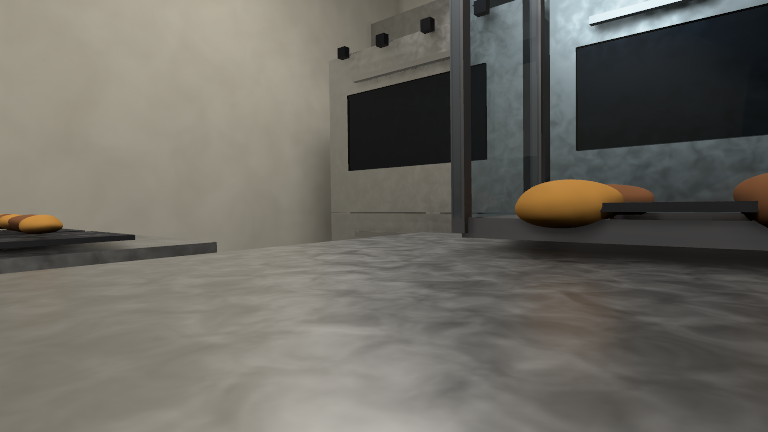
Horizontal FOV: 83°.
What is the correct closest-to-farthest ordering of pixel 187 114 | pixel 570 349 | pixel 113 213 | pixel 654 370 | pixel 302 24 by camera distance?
pixel 654 370 < pixel 570 349 < pixel 113 213 < pixel 187 114 < pixel 302 24

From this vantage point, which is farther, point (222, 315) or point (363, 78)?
point (363, 78)

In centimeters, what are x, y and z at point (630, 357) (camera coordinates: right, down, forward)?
(14.9, 8.5, 26.3)

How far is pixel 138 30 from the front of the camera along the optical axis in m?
2.32

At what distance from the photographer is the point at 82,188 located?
2131 mm

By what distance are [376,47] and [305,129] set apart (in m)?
0.95

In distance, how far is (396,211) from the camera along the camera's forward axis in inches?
95.21

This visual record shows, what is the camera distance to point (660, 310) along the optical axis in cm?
37.4

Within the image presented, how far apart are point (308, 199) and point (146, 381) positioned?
302.7 centimetres

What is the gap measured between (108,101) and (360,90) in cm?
131.9

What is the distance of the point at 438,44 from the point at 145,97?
1.59 meters

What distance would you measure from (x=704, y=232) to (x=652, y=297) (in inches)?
11.65

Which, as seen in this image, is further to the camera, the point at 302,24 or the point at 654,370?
the point at 302,24

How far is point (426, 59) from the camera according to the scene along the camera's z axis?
86.72 inches

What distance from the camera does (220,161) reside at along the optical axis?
2.69 metres

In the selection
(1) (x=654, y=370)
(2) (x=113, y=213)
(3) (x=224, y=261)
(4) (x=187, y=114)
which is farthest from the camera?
(4) (x=187, y=114)

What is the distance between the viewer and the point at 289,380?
235mm

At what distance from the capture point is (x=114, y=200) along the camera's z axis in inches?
88.16

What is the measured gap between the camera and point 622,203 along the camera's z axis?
0.68m

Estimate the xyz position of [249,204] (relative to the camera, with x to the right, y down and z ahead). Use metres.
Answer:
(-0.878, -0.075, 2.844)

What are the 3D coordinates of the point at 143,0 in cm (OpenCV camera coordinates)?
(-129.1, -115.7, 234.0)

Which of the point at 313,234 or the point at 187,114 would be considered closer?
the point at 187,114

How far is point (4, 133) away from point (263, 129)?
1.34m
